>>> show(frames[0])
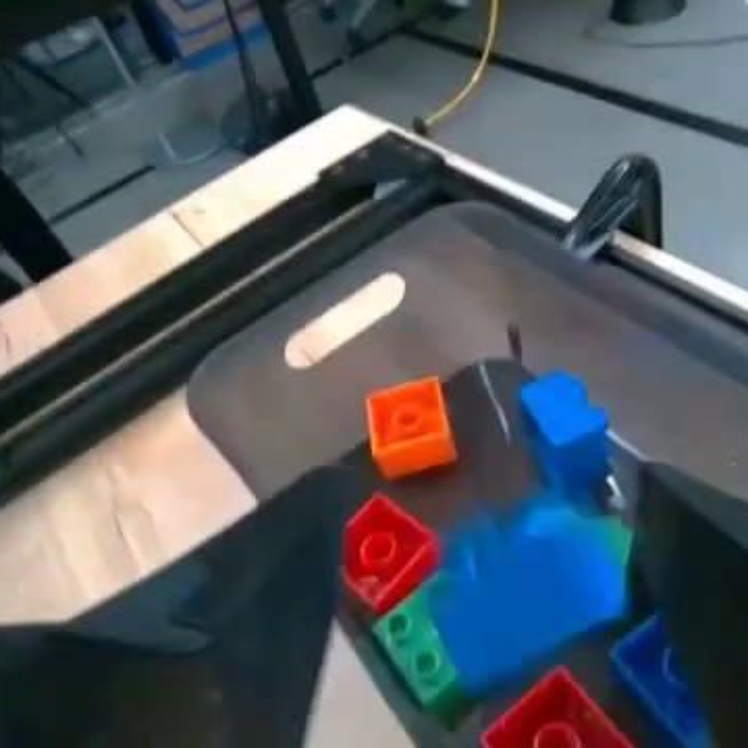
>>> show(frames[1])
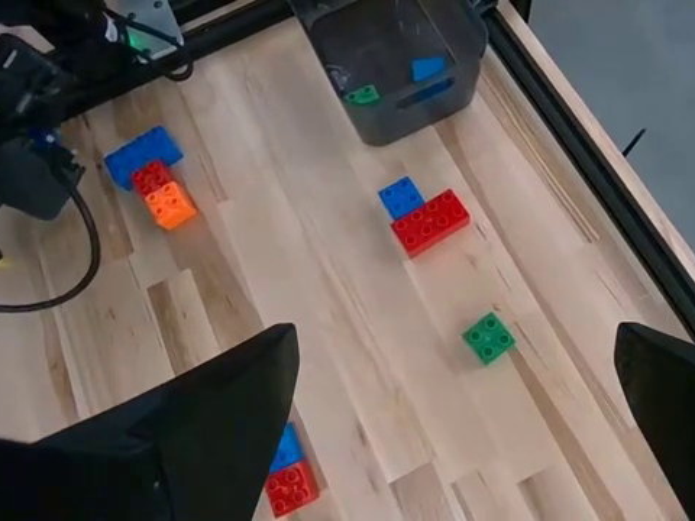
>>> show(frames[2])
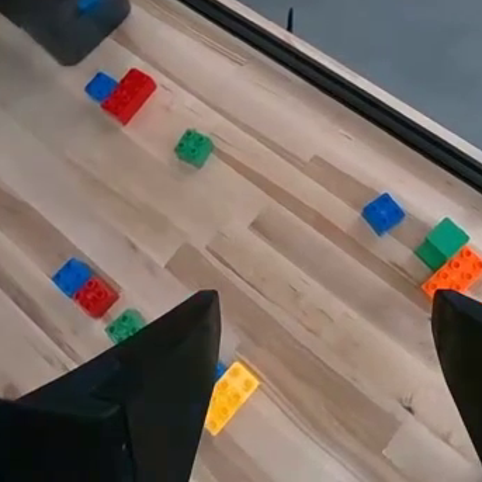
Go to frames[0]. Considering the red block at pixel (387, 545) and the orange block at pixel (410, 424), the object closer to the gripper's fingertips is the red block.
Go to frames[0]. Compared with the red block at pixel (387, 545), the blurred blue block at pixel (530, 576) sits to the right in the photo.
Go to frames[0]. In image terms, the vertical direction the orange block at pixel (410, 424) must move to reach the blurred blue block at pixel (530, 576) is down.
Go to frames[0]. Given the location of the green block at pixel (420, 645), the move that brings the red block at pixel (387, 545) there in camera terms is 1.2 cm right, 2.2 cm down and 3.3 cm back.
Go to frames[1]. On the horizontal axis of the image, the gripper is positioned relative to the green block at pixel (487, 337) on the left.
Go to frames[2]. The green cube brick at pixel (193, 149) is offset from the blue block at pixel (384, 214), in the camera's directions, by 20.5 cm left, 7.4 cm up and 4.0 cm forward.
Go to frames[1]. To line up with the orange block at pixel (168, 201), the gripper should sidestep left.
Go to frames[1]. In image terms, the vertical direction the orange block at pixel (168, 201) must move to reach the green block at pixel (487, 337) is down.
